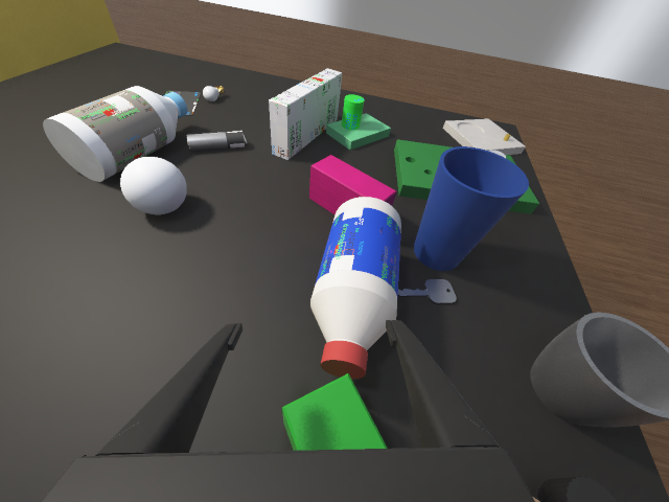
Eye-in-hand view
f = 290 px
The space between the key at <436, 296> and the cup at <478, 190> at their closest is 1.2 cm.
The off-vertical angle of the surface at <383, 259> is 64 degrees.
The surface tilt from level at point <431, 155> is 0 degrees.
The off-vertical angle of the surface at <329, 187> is 0 degrees.
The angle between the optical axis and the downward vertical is 41 degrees.
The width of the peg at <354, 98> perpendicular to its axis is 2.9 cm.
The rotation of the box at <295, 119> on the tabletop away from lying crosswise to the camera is 63 degrees.
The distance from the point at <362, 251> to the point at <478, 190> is 9.7 cm.
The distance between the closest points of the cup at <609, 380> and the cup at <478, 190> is 8.9 cm.
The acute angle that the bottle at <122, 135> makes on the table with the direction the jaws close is 66 degrees.
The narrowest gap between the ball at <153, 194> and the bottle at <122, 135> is 3.7 cm.
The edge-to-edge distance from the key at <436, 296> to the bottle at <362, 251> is 1.7 cm.
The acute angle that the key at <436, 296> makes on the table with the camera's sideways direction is 5 degrees.
